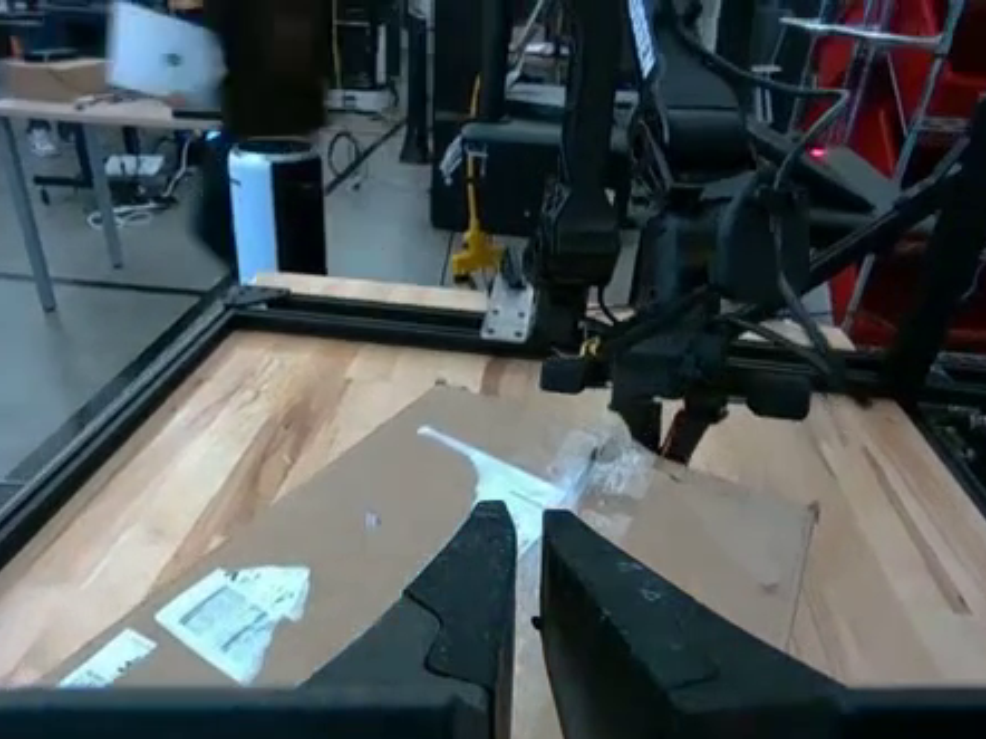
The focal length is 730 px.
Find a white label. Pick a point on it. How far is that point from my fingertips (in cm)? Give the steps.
Where the fingertips would meet: pixel (526, 534), depth ≈ 11.0 cm
White label: pixel (226, 612), depth ≈ 30.3 cm
Forward = object depth − fingertip depth = 30.3 − 11.0 = 19.3 cm
Right of the fingertips ≈ -10.8 cm
Down from the fingertips ≈ 6.7 cm
Total distance = √(forward² + right² + down²) = √(19.3² + (-10.8)² + 6.7²) = 23.1 cm
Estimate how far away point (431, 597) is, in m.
0.075
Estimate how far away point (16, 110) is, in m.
2.428
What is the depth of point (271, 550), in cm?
33.7
